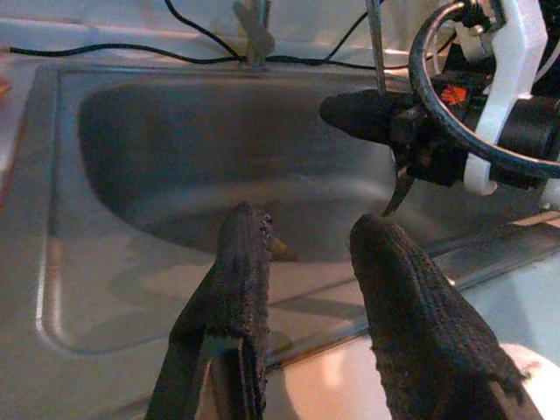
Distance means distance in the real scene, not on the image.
Query: Now find how far the spot at pixel 483,327 is from the spot at pixel 353,187. Answer in a sentence.
Result: Taking depth into account, the spot at pixel 353,187 and the spot at pixel 483,327 are 521 mm apart.
Query: Which one is more in the foreground, the spot at pixel 353,187 or the spot at pixel 124,57? Answer in a sentence.
Result: In the comparison between the spot at pixel 353,187 and the spot at pixel 124,57, the closer to the camera is the spot at pixel 124,57.
Query: Need depth of the spot at pixel 468,269 from the camera. Answer in a sentence.
Result: The depth of the spot at pixel 468,269 is 173 mm.
Query: Find the depth of the spot at pixel 158,14. Answer in a sentence.
Result: The distance between the lens and the spot at pixel 158,14 is 429 mm.
Query: Which of these two is further from the camera: the spot at pixel 406,119, the spot at pixel 483,327? Answer in a sentence.
Result: Given the spot at pixel 406,119 and the spot at pixel 483,327, the farther one from the lens is the spot at pixel 406,119.
